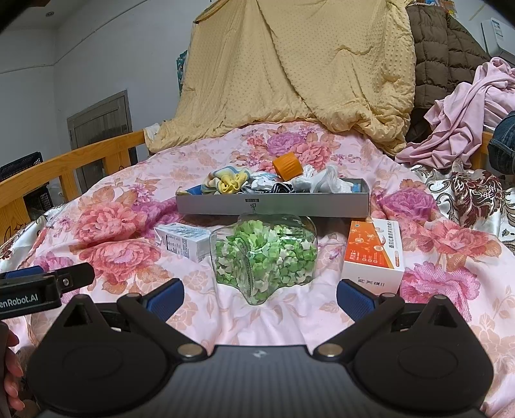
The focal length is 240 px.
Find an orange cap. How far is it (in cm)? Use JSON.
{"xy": [286, 166], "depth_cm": 40.6}
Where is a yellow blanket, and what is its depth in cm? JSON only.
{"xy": [296, 71], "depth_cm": 89.9}
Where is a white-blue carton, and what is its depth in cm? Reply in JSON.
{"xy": [185, 240], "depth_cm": 34.8}
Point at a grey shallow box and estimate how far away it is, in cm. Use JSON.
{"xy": [274, 204], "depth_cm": 37.4}
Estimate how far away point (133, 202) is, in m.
0.453
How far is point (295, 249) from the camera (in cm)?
29.9
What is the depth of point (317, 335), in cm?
22.1
